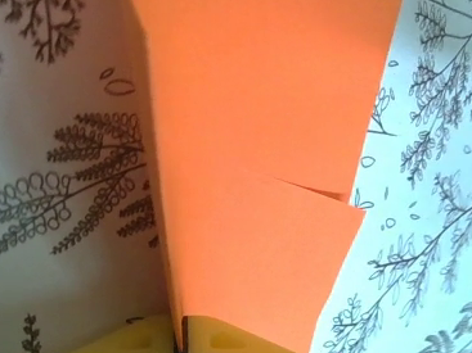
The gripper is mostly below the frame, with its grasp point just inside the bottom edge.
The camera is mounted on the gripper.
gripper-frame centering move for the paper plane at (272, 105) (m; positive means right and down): 0.019, -0.036
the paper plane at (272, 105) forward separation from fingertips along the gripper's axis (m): 0.028
